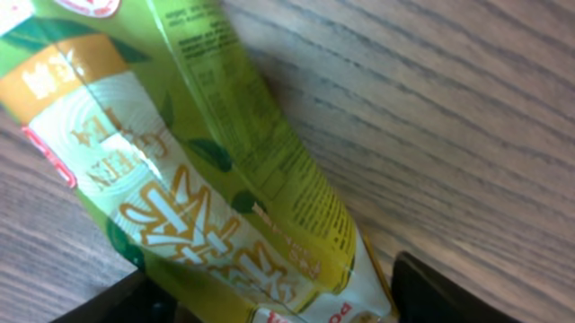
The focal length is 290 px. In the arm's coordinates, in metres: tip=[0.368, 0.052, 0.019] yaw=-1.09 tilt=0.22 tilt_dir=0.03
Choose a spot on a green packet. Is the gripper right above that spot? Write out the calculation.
Green packet: at (135, 94)
Spot straight below the gripper: (284, 266)
Offset right in the picture ≈ -0.032 m
Offset up in the picture ≈ 0.055 m
Picture right, in the arm's axes = (cos(yaw), sin(yaw)) = (cos(-1.09), sin(-1.09)) = (0.462, -0.887)
Picture up, in the arm's axes = (-sin(yaw), cos(yaw)) = (0.887, 0.462)
Move = offset right × picture right + offset up × picture up = -0.032 × (0.462, -0.887) + 0.055 × (0.887, 0.462) = (0.034, 0.054) m
Goal = tip + move = (0.368, 0.052) + (0.034, 0.054) = (0.402, 0.106) m
Length of the move = √(0.034² + 0.054²) = 0.064 m
Lined up (within 0.02 m)? 0.064 ≥ 0.02, so no
